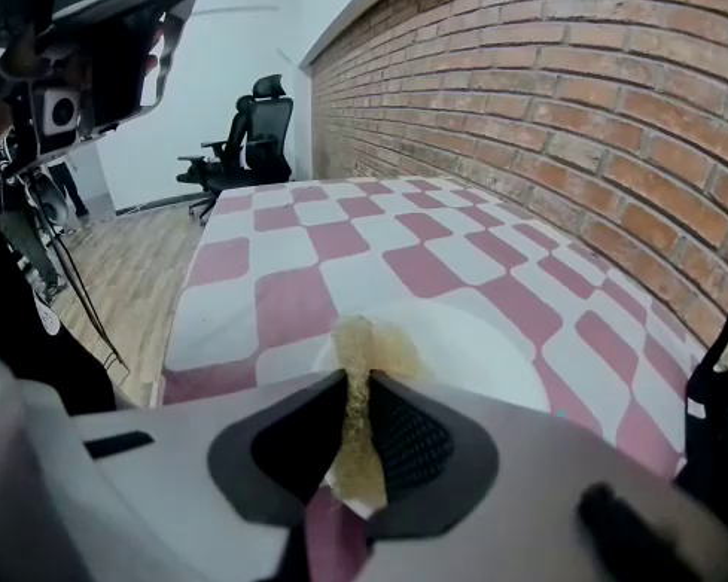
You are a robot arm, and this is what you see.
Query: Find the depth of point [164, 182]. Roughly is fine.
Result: That's 193 cm.
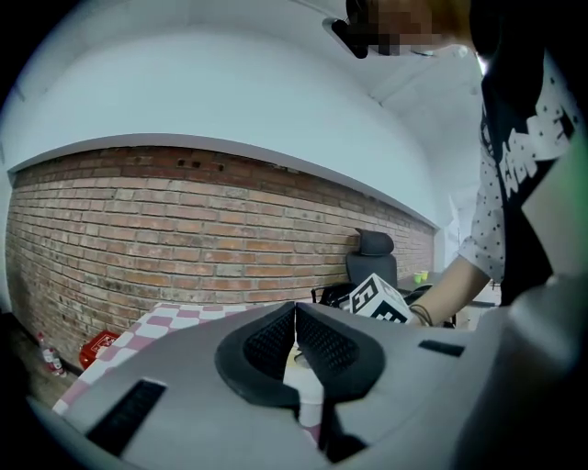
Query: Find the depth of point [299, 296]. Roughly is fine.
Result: That's 70 cm.
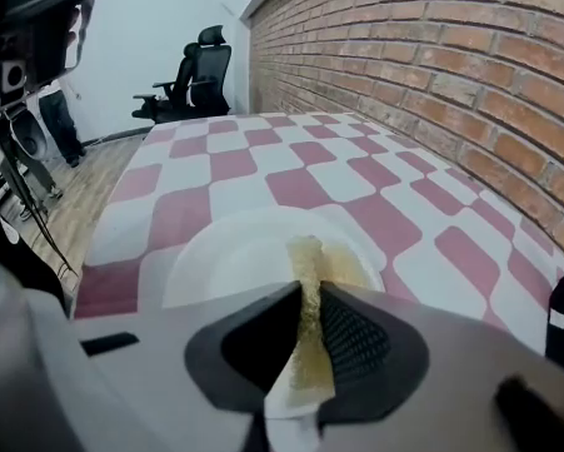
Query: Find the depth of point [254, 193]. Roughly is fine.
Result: That's 23 cm.
